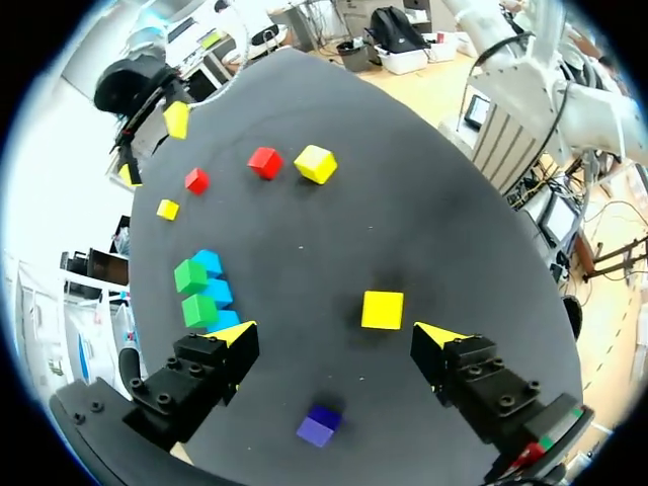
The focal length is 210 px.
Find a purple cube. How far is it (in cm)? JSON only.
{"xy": [319, 426], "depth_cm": 14.7}
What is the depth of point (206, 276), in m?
0.219
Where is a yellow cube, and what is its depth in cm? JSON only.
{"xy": [382, 310], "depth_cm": 16.4}
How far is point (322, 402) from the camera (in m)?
0.180
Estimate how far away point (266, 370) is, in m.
0.205
